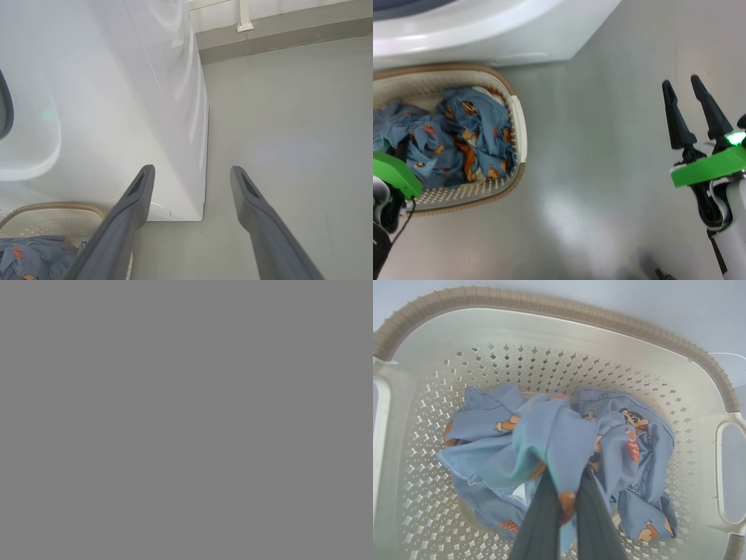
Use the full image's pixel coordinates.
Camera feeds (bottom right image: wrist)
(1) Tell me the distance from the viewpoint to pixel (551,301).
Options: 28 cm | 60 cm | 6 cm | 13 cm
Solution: 13 cm
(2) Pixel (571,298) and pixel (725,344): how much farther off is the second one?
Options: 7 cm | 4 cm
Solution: 4 cm
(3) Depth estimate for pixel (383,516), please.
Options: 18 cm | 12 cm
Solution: 12 cm
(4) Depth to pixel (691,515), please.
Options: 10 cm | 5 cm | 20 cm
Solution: 20 cm
